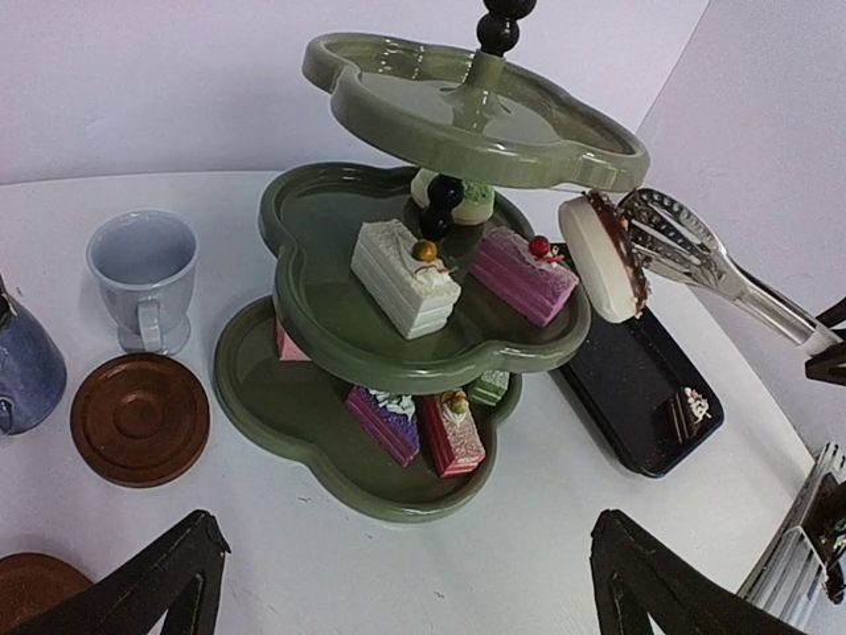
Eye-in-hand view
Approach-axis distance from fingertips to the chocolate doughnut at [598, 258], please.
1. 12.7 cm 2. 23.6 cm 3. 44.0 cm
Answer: 1
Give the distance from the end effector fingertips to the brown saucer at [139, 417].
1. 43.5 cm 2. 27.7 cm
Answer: 2
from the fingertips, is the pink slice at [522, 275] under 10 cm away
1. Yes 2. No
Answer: 2
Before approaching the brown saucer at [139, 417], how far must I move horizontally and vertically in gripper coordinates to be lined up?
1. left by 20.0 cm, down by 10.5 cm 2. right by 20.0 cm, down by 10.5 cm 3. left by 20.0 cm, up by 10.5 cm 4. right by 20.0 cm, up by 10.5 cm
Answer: 1
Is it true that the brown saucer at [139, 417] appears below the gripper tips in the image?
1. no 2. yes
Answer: 1
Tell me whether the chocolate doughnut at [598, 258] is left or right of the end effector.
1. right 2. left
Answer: 1
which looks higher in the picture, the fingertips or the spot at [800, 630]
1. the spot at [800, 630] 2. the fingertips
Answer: 2
